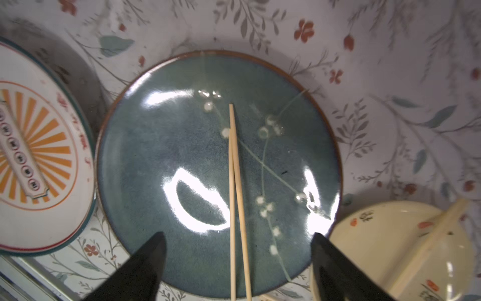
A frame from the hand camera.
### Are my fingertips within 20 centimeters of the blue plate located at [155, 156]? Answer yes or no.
yes

